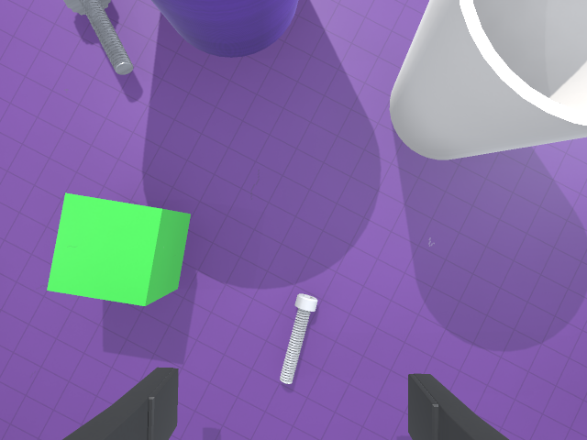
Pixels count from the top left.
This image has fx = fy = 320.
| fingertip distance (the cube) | 0.077 m. |
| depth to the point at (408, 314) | 0.148 m. |
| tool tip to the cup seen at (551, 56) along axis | 0.015 m. |
